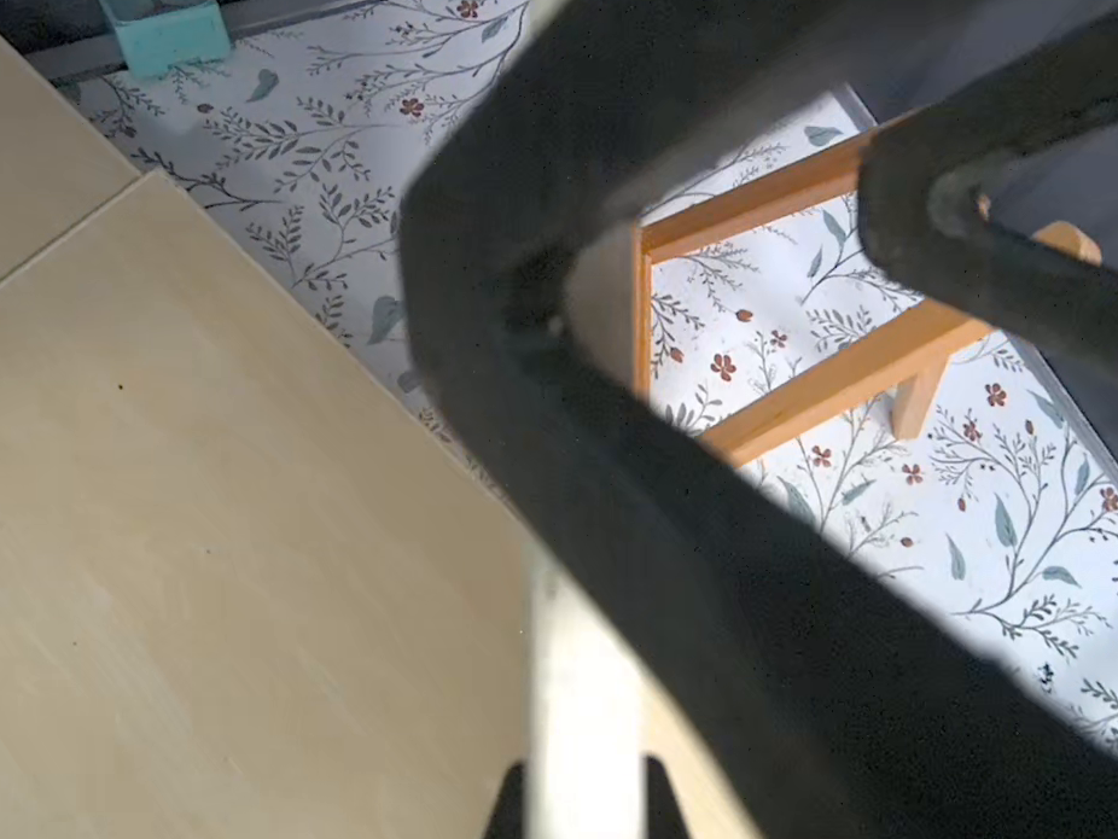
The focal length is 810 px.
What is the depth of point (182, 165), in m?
0.472
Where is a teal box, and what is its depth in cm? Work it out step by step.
Pixel: (163, 15)
Endpoints: (116, 37), (218, 7)
Size in pixels = √((218 − 116)² + (37 − 7)²) = 106 px
Actual size ≈ 5.8 cm
Depth = focal length × actual size ÷ size in pixels = 810 × 5.8 ÷ 106 = 44.3 cm
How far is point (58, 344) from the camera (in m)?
0.370
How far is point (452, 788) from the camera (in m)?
0.340
